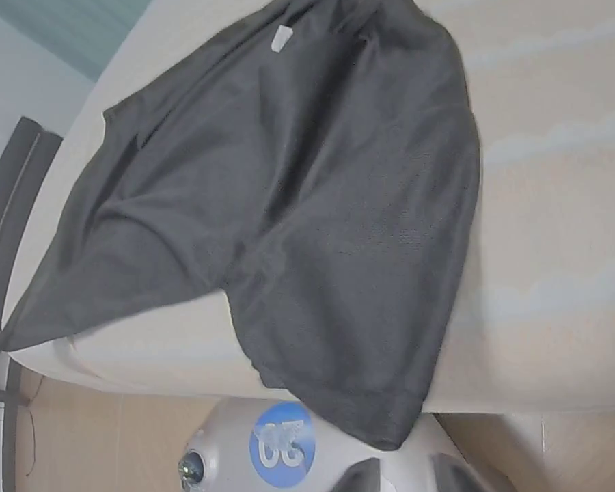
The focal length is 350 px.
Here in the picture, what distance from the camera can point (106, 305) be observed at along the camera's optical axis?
341 millimetres

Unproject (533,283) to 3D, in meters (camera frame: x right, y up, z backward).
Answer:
(0.095, -0.015, -0.129)

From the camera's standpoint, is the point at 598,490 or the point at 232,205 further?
the point at 598,490

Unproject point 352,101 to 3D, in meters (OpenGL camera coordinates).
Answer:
(0.027, 0.096, -0.227)

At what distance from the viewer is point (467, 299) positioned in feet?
0.48

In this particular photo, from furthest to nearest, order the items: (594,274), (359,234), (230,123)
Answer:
(230,123), (359,234), (594,274)

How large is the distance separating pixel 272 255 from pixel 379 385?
9.7 centimetres

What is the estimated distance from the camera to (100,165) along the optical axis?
50.2 cm

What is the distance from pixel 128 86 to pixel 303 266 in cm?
65.2

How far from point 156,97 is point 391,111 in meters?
0.40

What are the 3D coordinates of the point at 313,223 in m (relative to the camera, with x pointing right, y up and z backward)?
(0.003, 0.012, -0.201)

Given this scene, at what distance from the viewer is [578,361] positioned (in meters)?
0.12

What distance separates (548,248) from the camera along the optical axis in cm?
13.0

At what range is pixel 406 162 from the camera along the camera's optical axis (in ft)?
0.59

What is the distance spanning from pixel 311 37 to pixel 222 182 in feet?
0.43

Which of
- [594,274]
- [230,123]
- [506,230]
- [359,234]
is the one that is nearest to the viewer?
[594,274]

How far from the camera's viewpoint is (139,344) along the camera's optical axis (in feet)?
0.97

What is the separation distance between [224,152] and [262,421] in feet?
0.95

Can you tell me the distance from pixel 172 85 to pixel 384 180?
1.284ft

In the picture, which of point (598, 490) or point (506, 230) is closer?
point (506, 230)

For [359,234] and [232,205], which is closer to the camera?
[359,234]

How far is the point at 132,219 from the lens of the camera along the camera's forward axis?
36.4 centimetres

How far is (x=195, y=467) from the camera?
0.41 m
